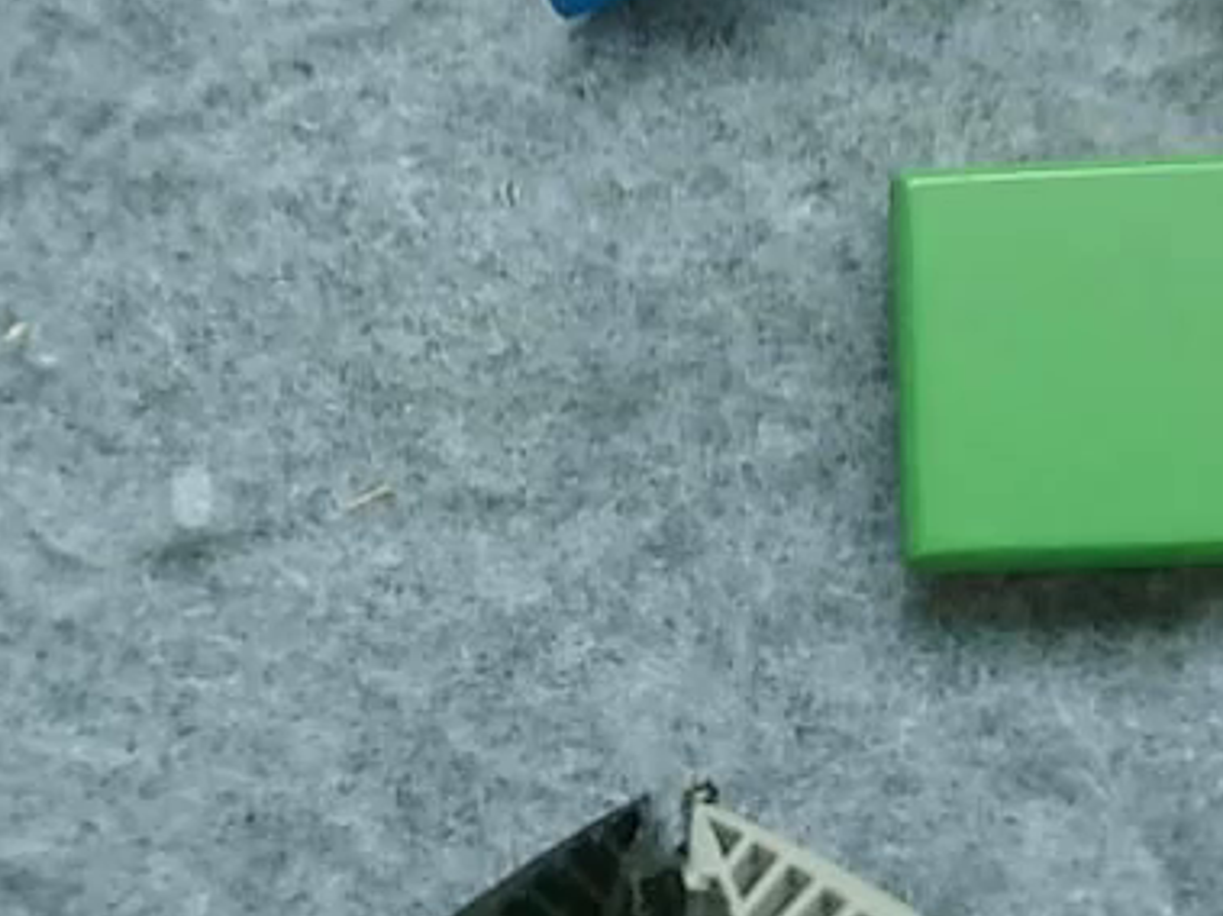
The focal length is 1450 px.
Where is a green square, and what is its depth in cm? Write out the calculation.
Position in the image: (1111, 366)
Edges: (1096, 164), (1116, 566)
Apparent size = √((1116 - 1096)² + (566 - 164)²) = 402 px
Physical size ≈ 3.5 cm
Depth = focal length · physical size / apparent size = 1450 · 3.5 / 402 = 12.6 cm
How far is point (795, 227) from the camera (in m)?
0.137
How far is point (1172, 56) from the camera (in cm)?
13.5
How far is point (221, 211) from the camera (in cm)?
14.1
